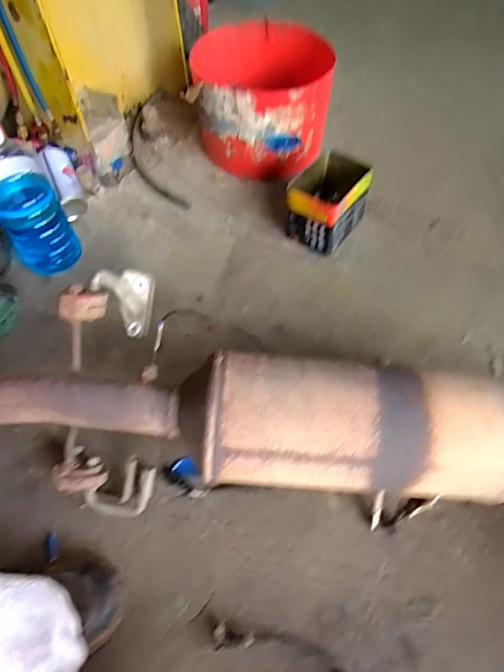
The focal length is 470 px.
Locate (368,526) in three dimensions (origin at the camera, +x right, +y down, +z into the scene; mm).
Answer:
(145, 237, 576)

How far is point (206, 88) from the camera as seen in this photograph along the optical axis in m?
0.81

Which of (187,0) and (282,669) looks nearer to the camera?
(282,669)

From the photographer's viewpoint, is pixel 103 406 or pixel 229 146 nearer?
pixel 103 406

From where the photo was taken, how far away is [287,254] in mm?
838

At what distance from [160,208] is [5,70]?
0.32 m

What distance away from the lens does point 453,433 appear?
1.567 feet

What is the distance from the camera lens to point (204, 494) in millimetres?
607

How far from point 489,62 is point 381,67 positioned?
24.8cm

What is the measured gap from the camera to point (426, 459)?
1.574 feet

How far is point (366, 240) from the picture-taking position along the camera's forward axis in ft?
2.80

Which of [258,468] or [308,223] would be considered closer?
[258,468]

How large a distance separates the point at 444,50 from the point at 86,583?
4.216 ft

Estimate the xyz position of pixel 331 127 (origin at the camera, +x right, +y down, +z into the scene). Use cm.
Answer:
(18.2, -47.4, 106.9)

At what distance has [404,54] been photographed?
113.6 centimetres

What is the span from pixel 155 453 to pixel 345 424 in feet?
0.97

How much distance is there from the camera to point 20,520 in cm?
60.5

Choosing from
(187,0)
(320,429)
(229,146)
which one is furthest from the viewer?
(187,0)

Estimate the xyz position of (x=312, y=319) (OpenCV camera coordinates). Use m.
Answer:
(0.095, -0.026, 0.738)

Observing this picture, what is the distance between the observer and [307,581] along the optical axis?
55.6cm

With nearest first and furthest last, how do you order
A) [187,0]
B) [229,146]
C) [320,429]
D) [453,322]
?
[320,429] < [453,322] < [229,146] < [187,0]

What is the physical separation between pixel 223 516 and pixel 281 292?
0.36 meters

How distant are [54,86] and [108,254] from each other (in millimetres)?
286
